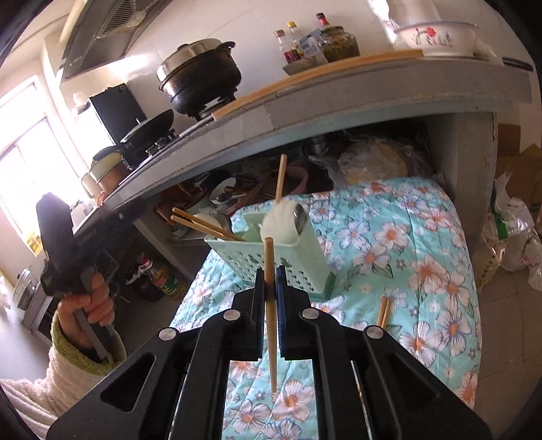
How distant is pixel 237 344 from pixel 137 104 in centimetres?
156.4

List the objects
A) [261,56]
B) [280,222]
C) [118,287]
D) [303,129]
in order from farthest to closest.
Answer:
[118,287] > [261,56] > [303,129] > [280,222]

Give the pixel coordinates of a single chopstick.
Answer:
(269, 305)

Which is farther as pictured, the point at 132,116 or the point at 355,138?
the point at 132,116

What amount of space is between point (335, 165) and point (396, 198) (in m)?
0.298

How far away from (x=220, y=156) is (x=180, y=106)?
296 millimetres

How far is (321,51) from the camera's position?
50.3cm

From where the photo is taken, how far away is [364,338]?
0.206 ft

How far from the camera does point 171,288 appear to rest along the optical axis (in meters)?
1.187

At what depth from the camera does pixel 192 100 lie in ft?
1.801

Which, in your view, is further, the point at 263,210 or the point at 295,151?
the point at 295,151

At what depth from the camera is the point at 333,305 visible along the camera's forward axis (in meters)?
0.291

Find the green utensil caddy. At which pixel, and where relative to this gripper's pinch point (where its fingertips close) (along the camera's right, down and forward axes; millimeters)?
(309, 262), offset (54, 15, 145)

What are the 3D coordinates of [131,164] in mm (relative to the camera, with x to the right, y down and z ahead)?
(-815, -350, 1006)

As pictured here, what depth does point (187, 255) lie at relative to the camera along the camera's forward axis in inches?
48.86

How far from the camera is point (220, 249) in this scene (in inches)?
13.51

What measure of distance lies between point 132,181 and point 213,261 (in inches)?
18.97

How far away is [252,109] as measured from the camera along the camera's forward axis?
360 mm

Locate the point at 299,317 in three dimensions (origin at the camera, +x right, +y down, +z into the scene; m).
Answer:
(0.012, 0.038, 0.077)
